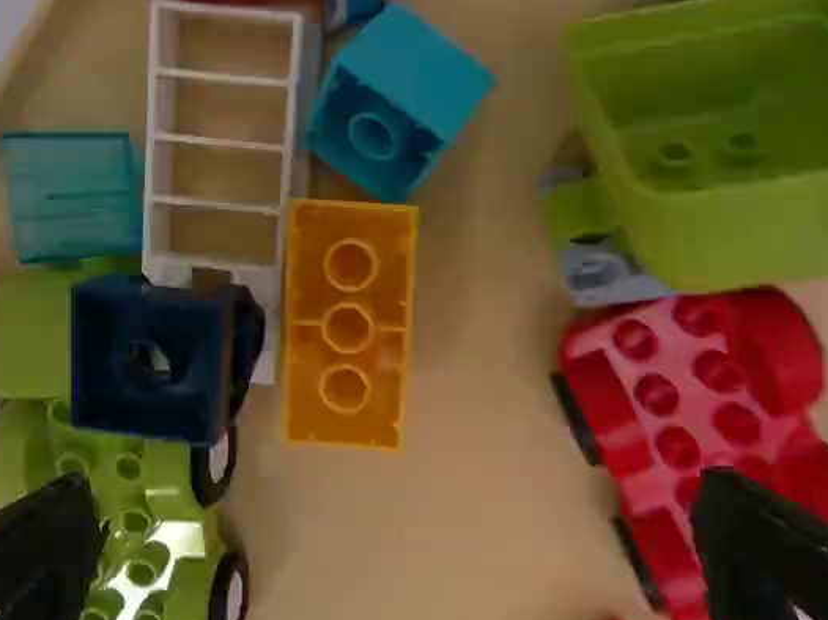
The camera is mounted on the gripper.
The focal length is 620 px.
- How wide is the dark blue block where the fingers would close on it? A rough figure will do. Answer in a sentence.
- I'd estimate 40 mm.
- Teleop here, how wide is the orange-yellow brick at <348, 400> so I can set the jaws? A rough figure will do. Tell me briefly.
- About 33 mm.
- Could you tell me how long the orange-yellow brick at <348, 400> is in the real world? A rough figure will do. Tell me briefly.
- About 63 mm, I think.
